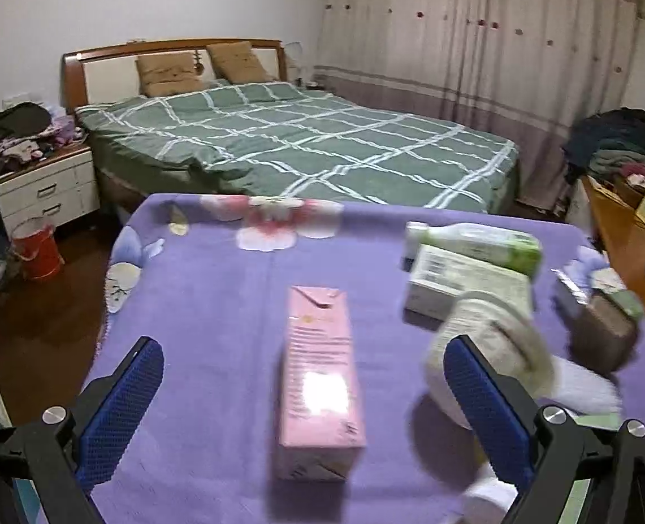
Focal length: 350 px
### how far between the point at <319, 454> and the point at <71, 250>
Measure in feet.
6.1

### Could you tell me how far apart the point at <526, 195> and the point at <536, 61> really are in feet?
3.7

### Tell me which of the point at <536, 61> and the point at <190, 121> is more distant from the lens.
point at <536, 61>

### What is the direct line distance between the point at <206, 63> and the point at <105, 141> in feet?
3.7

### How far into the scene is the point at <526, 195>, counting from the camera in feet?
8.3

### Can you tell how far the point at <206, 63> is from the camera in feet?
6.9

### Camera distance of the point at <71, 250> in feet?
4.9

